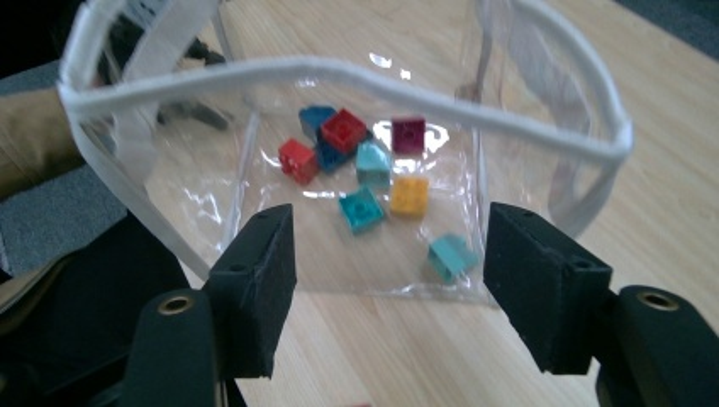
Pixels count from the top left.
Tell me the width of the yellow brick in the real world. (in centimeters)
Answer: About 3.2 centimetres.
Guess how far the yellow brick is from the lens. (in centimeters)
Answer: Looks like 33.4 centimetres.
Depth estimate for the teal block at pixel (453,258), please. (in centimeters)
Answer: Approximately 29.2 centimetres.
